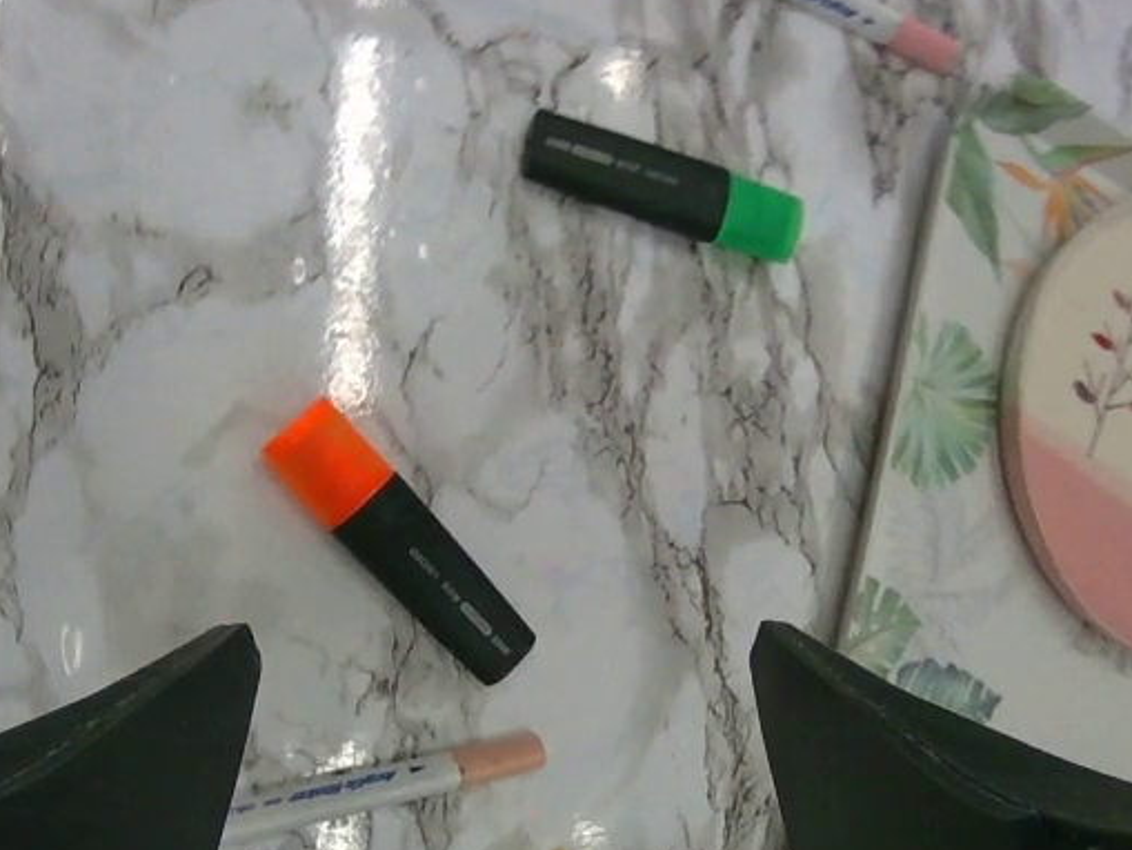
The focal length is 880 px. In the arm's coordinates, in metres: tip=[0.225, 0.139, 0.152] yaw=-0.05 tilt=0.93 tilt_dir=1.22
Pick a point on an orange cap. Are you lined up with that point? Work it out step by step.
Orange cap: pixel (323, 459)
Going straight down, the gripper lands at: (354, 595)
Offset right in the picture ≈ -0.012 m
Offset up in the picture ≈ 0.041 m
Picture right, in the arm's axes = (cos(yaw), sin(yaw)) = (cos(-0.05), sin(-0.05)) = (0.999, -0.050)
Picture up, in the arm's axes = (-sin(yaw), cos(yaw)) = (0.050, 0.999)
Move = offset right × picture right + offset up × picture up = -0.012 × (0.999, -0.050) + 0.041 × (0.050, 0.999) = (-0.010, 0.042) m
Target = tip + move = (0.225, 0.139) + (-0.010, 0.042) = (0.215, 0.181) m
Length of the move = √((-0.010)² + 0.042²) = 0.043 m
Lined up (within 0.02 m)? 0.043 ≥ 0.02, so no
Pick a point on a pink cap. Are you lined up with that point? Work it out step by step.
Pink cap: pixel (921, 45)
Going straight down, the gripper lands at: (354, 595)
Offset right in the picture ≈ 0.226 m
Offset up in the picture ≈ 0.215 m
Picture right, in the arm's axes = (cos(yaw), sin(yaw)) = (cos(-0.05), sin(-0.05)) = (0.999, -0.050)
Picture up, in the arm's axes = (-sin(yaw), cos(yaw)) = (0.050, 0.999)
Move = offset right × picture right + offset up × picture up = 0.226 × (0.999, -0.050) + 0.215 × (0.050, 0.999) = (0.237, 0.203) m
Target = tip + move = (0.225, 0.139) + (0.237, 0.203) = (0.462, 0.342) m
Length of the move = √(0.237² + 0.203²) = 0.312 m
Lined up (within 0.02 m)? 0.312 ≥ 0.02, so no
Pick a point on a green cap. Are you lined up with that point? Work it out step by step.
Green cap: pixel (763, 214)
Going straight down, the gripper lands at: (354, 595)
Offset right in the picture ≈ 0.143 m
Offset up in the picture ≈ 0.133 m
Picture right, in the arm's axes = (cos(yaw), sin(yaw)) = (cos(-0.05), sin(-0.05)) = (0.999, -0.050)
Picture up, in the arm's axes = (-sin(yaw), cos(yaw)) = (0.050, 0.999)
Move = offset right × picture right + offset up × picture up = 0.143 × (0.999, -0.050) + 0.133 × (0.050, 0.999) = (0.150, 0.126) m
Target = tip + move = (0.225, 0.139) + (0.150, 0.126) = (0.375, 0.265) m
Length of the move = √(0.150² + 0.126²) = 0.196 m
Lined up (within 0.02 m)? 0.196 ≥ 0.02, so no
